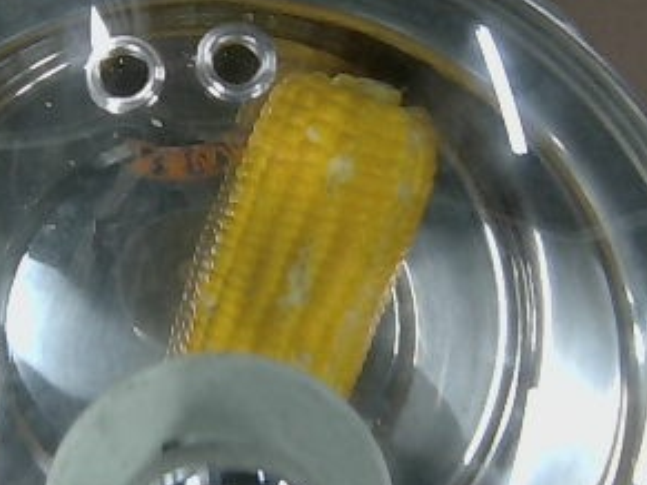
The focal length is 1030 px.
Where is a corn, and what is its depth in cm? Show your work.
Location: (325, 196)
Opposite edges: (224, 196), (397, 265)
Size in the image = √((397 - 224)² + (265 - 196)²) = 186 px
Physical size ≈ 4.9 cm
Distance = focal length · physical size / size in the image = 1030 · 4.9 / 186 = 27.1 cm
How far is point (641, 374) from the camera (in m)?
0.247
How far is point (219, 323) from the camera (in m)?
0.270
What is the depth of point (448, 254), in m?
0.318
